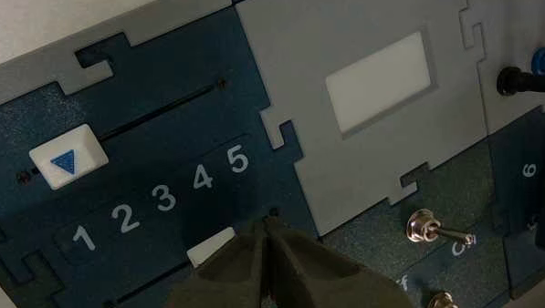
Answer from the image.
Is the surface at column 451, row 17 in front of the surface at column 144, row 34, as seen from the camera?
No
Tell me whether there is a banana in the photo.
No, there is no banana in the photo.
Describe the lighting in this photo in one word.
Dim
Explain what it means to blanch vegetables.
Blanching means briefly boiling vegetables and then cooling them quickly in ice water.
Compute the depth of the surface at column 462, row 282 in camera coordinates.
Approximately 21.5 centimetres
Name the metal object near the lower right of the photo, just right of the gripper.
It is a metal toggle switch.
